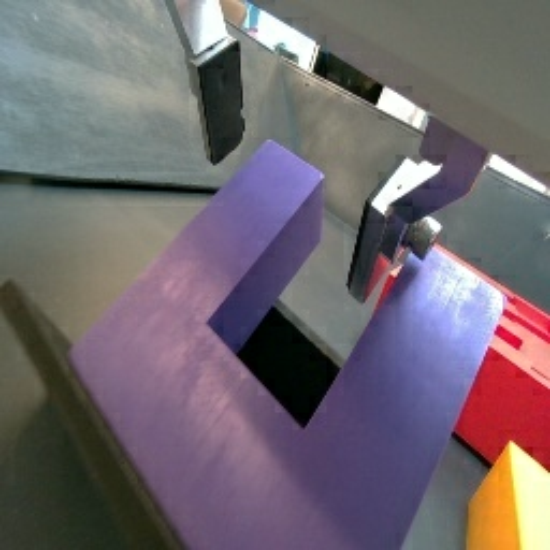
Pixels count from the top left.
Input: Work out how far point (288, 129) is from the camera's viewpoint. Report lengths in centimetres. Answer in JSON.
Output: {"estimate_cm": 58.0}
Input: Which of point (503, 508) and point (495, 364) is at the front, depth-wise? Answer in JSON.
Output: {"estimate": "point (503, 508)"}
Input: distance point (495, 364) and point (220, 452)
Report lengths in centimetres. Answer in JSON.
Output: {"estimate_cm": 18.0}
